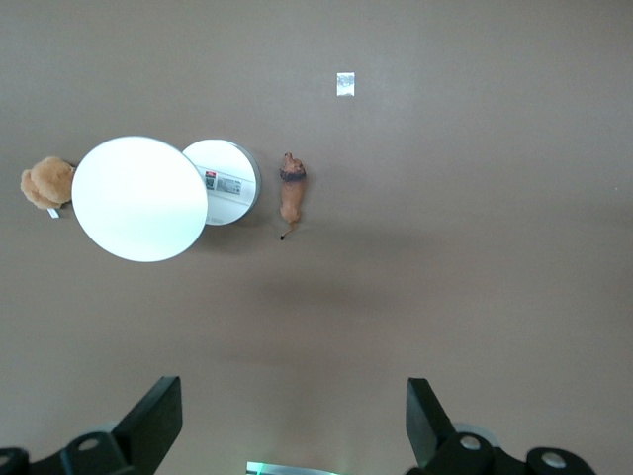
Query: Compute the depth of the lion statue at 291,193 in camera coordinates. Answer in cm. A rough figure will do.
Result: about 52 cm
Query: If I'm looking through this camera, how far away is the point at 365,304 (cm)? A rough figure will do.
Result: about 60 cm
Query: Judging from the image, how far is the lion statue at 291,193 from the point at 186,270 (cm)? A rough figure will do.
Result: about 21 cm
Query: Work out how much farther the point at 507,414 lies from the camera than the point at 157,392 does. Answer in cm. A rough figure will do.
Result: about 50 cm
